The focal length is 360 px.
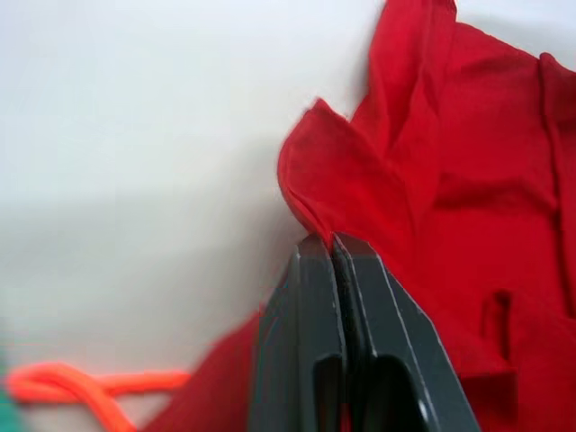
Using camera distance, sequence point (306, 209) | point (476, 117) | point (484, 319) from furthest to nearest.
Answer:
point (476, 117), point (484, 319), point (306, 209)

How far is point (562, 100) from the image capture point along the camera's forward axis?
0.232 meters

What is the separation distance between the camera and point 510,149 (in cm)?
20.8

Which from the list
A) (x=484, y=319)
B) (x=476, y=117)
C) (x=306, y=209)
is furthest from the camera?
(x=476, y=117)

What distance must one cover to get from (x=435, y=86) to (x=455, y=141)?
0.037m

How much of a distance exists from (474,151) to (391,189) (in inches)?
3.34

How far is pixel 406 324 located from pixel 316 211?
4.7cm

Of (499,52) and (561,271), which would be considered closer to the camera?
(561,271)

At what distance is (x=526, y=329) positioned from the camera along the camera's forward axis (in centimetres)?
14.3

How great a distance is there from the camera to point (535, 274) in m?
0.166

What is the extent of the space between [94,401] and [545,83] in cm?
30.4

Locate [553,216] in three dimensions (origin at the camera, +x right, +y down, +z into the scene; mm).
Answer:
(145, 1, 190)

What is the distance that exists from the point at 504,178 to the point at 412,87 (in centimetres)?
7.2

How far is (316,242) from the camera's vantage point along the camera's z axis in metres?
0.084

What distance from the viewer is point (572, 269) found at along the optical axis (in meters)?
0.165

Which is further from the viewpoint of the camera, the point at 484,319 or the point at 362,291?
the point at 484,319

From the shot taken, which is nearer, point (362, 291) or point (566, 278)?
point (362, 291)

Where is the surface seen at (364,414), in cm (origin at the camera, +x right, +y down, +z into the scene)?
(1.3, 3.5, 6.1)

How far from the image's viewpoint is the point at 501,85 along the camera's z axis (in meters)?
0.232

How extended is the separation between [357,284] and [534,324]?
122 mm

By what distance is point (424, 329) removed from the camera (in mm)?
61

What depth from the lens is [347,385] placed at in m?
0.063

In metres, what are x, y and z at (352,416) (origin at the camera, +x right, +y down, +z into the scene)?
(0.011, 0.036, 0.062)
